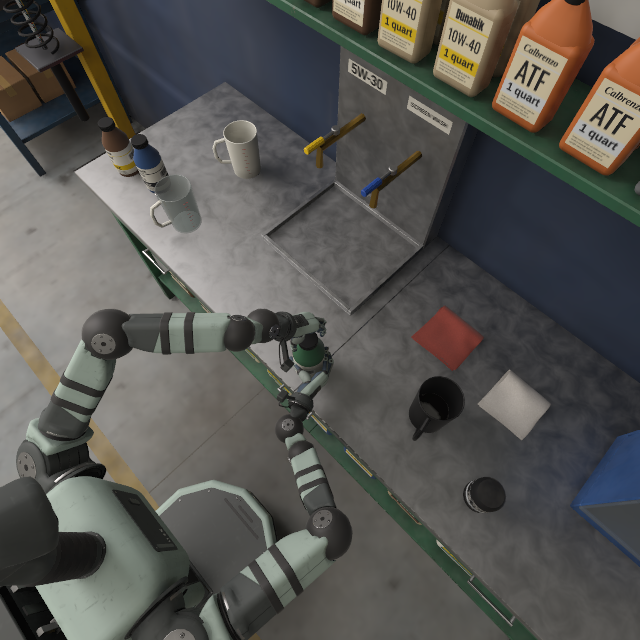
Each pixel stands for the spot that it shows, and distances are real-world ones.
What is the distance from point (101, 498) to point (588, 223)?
117.1 cm

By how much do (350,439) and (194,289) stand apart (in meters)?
0.654

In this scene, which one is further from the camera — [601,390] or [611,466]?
[601,390]

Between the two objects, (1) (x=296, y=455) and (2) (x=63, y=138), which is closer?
(1) (x=296, y=455)

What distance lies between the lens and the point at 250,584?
0.748m

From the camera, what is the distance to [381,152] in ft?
4.104

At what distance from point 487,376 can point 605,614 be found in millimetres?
583

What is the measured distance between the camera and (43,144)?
2880 millimetres

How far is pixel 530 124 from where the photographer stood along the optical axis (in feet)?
2.461

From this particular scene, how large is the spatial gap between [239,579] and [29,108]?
3.059 m

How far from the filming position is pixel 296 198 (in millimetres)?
1509

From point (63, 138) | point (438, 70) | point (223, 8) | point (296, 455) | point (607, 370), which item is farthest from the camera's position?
point (63, 138)

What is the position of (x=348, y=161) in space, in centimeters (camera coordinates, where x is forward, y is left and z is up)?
(139.3, -9.1, 50.6)

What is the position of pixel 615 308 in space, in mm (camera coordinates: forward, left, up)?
(1112, -753, 29)

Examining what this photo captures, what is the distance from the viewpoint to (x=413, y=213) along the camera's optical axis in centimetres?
132.5

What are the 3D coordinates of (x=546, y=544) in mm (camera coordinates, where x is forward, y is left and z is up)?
(1038, -539, -534)

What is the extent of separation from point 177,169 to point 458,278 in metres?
1.052

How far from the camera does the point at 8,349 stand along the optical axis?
2234mm

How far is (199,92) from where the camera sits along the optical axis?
2017 millimetres

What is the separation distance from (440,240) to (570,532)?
34.85 inches

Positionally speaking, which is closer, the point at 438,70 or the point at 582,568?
the point at 438,70

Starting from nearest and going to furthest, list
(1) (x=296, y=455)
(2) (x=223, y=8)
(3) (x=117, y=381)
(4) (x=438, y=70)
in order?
(4) (x=438, y=70)
(1) (x=296, y=455)
(2) (x=223, y=8)
(3) (x=117, y=381)

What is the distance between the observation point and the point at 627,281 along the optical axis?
103.7cm
